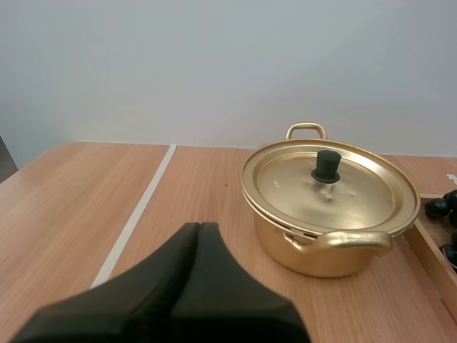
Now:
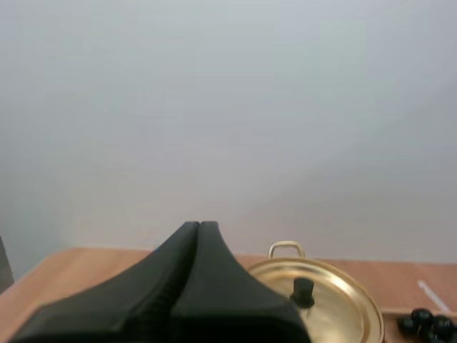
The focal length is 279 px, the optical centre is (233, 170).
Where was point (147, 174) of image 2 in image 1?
[144, 53]
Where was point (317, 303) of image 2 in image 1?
[343, 178]
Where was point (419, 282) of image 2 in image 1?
[449, 175]
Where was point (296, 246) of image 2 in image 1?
[317, 127]
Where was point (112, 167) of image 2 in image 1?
[103, 44]
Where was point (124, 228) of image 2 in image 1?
[125, 119]
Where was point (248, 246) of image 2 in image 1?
[261, 138]
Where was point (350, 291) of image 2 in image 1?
[379, 170]
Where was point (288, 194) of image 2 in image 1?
[309, 75]
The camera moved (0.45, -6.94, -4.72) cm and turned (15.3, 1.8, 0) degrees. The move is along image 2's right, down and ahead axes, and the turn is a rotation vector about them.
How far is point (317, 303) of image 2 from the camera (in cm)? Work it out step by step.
Same point in image 1: (343, 178)
Lens distortion: small
With the camera's turn undone = (343, 178) rotated by (-15.3, -1.8, 0) degrees = (338, 254)
Parallax in y = 254 - 303 = -49 px
Pixels from centre = 254 - 170 = 84 px
Depth = (focal length * move down - pixels from centre * move ahead) / parallax = (279 * (-6.94) - 84 * (-4.72)) / (-49) = (-1936.26 - (-396.48)) / (-49) = -1539.78 / (-49) = 31.4 cm
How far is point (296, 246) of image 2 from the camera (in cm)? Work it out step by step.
Same point in image 1: (317, 127)
Lens distortion: small
With the camera's turn undone = (317, 127) rotated by (-15.3, -1.8, 0) degrees = (307, 202)
Parallax in y = 202 - 246 = -44 px
Pixels from centre = 202 - 170 = 32 px
Depth = (focal length * move down - pixels from centre * move ahead) / parallax = (279 * (-6.94) - 32 * (-4.72)) / (-44) = (-1936.26 - (-151.04)) / (-44) = -1785.22 / (-44) = 40.6 cm
